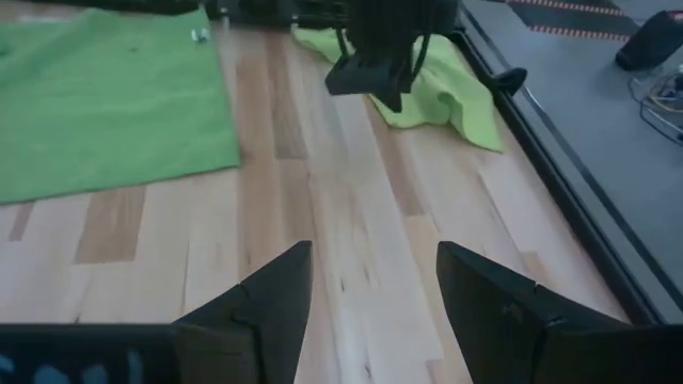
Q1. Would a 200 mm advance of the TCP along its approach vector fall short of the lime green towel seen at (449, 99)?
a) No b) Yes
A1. b

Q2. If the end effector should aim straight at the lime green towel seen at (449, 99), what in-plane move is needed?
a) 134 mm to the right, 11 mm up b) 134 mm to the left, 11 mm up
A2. a

